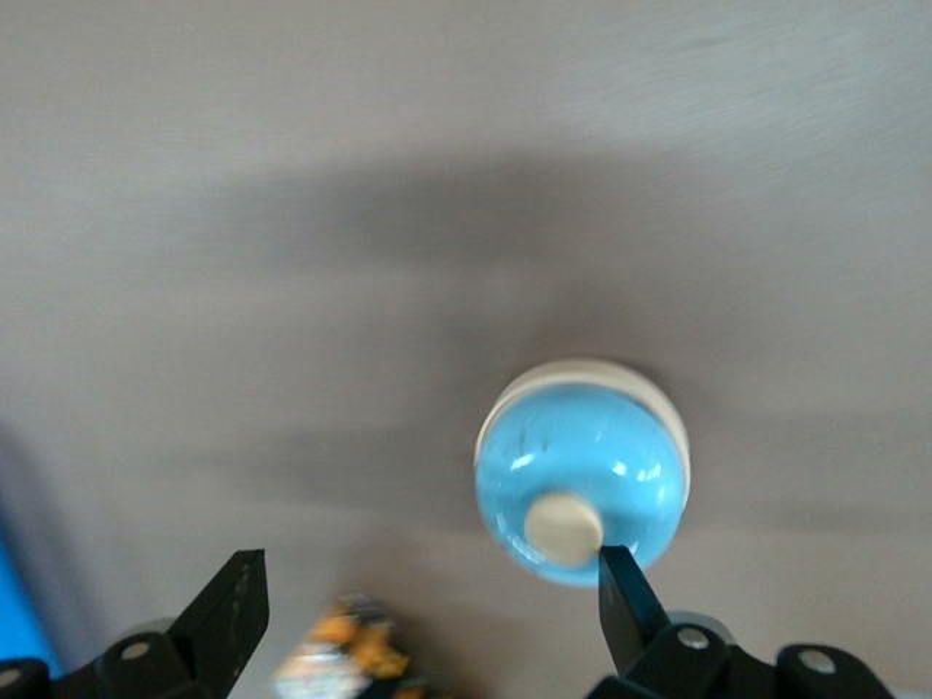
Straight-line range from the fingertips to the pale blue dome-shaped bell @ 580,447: 5.6 centimeters.
